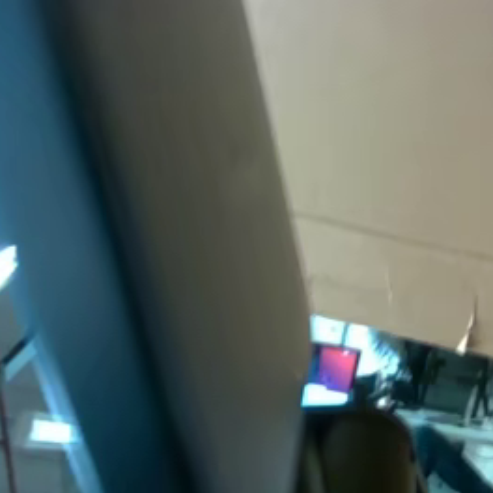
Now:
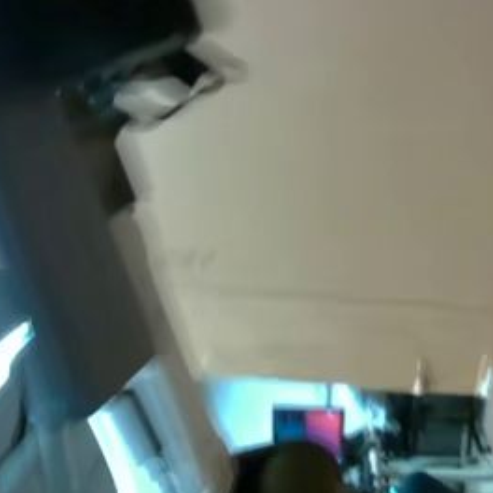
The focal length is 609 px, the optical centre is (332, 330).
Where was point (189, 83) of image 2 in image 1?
moved
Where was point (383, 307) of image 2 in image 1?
[443, 255]
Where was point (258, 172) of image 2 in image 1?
[333, 84]
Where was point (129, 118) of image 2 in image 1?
moved
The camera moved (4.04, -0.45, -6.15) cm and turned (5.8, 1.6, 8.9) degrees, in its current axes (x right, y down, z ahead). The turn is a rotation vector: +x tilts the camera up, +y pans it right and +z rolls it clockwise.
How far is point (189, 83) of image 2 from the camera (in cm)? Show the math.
In image 1: it moved, so can't triangulate
Depth by eye ≈ 30.5 cm
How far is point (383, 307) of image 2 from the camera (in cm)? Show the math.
In image 1: (443, 255)
Lens distortion: small
Corrected for the turn = (443, 255) rotated by (-5.8, -1.6, -8.9) degrees = (417, 302)
Shift in x = 417 - 383 = 34 px
Pixels from centre = 417 - 332 = 85 px
Depth = (focal length * move right - pixels from centre * move ahead) / shift = (609 * 4.04 - 85 * (-6.15)) / 34 = (2460.36 - (-522.75)) / 34 = 2983.11 / 34 = 87.7 cm
